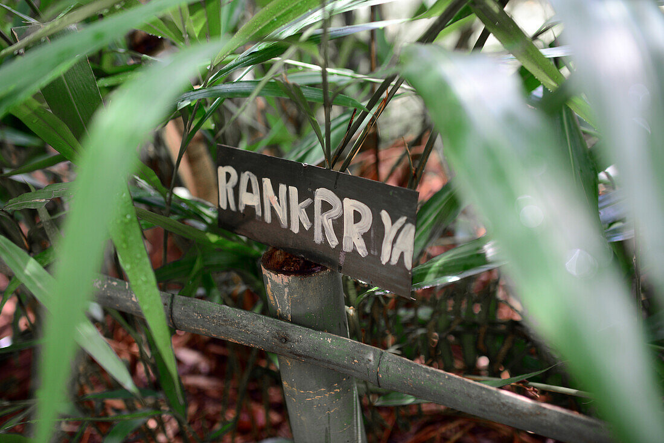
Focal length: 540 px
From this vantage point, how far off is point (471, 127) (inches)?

About 16.3 inches.

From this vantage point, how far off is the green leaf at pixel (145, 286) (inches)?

About 21.6 inches.

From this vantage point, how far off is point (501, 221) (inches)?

About 15.1 inches.

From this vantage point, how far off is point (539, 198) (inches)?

About 15.6 inches.

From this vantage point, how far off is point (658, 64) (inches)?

About 16.0 inches.

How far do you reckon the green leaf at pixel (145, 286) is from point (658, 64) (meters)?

I'd say 0.496 meters.

